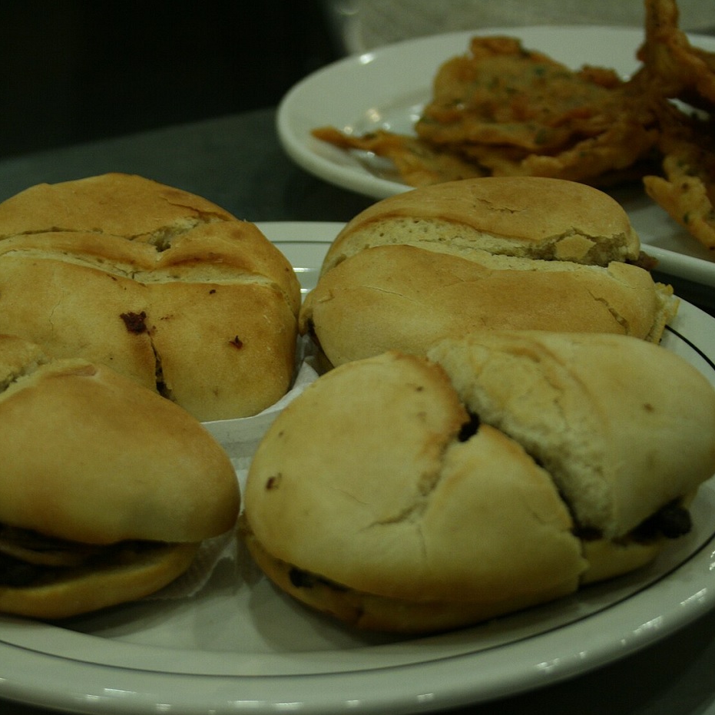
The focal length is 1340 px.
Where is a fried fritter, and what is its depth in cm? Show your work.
Pixel: (518, 120)
Edges: (313, 130), (650, 113)
Size in pixels = √((650 − 313)² + (130 − 113)²) = 337 px
True size ≈ 13.5 cm
Depth = focal length × true size / size in pixels = 1340 × 13.5 / 337 = 53.7 cm
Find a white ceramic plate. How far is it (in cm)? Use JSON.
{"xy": [306, 649], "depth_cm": 31.3}
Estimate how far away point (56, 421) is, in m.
0.315
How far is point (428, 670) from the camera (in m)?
0.288
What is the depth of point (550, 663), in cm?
28.7
